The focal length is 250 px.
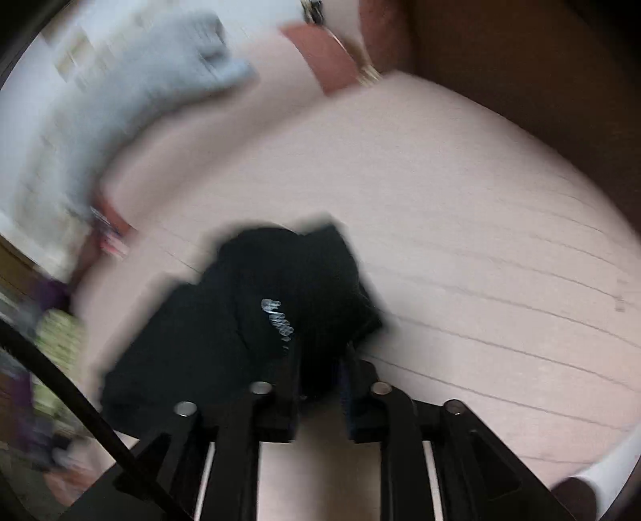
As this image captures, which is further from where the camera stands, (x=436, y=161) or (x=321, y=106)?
(x=321, y=106)

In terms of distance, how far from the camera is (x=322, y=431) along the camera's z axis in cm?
15.3

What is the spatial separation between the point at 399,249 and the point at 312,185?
149 millimetres

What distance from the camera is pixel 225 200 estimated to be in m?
0.383

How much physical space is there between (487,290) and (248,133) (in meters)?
0.544

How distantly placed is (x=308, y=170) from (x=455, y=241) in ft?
0.706

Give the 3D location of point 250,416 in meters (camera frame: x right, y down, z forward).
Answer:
(-0.020, 0.043, 0.063)

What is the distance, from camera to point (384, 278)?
7.61 inches

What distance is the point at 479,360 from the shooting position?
13.4 cm

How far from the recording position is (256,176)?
37.4 cm

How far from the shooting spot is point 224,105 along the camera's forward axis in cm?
42.3

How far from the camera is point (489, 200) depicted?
0.612ft

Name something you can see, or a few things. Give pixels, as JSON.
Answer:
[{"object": "pants", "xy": [248, 321]}]

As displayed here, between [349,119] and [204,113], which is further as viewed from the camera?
[204,113]

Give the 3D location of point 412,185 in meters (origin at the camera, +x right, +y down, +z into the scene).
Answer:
(0.100, -0.090, 0.231)

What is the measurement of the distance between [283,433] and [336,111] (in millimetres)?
481

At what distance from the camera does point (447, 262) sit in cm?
17.8

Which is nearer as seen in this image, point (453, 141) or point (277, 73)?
point (453, 141)
